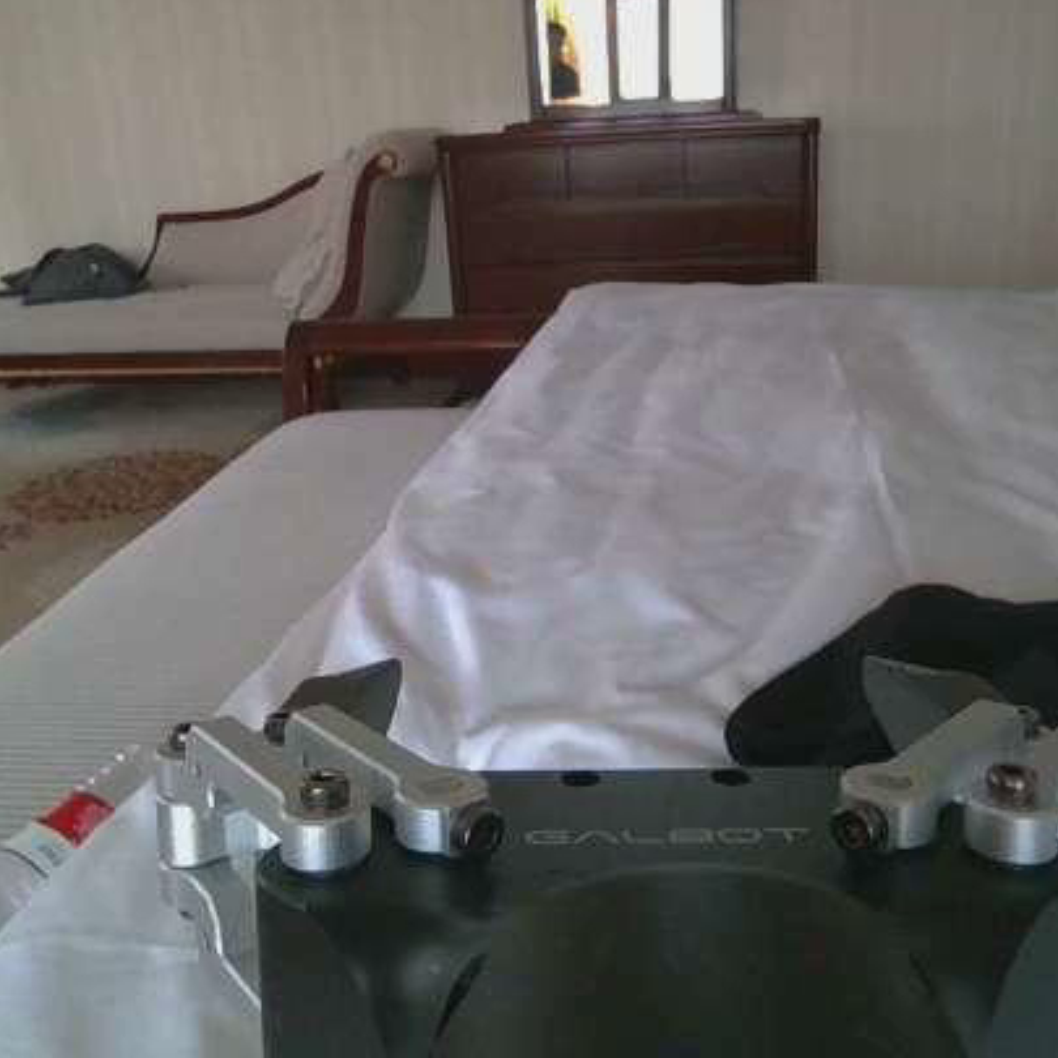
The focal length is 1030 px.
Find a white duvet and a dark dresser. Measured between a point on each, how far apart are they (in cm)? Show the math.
White duvet: pixel (706, 471), depth ≈ 88.8 cm
Dark dresser: pixel (560, 207), depth ≈ 316.2 cm
Offset across the image ≈ 76.7 cm
Depth offset = 316.2 - 88.8 = 227.4 cm
Distance = √(offset across the image² + depth offset²) = √(76.7² + 227.4²) = 240.0 cm
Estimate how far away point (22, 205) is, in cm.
381.1
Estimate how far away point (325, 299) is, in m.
3.075
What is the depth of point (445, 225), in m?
3.390
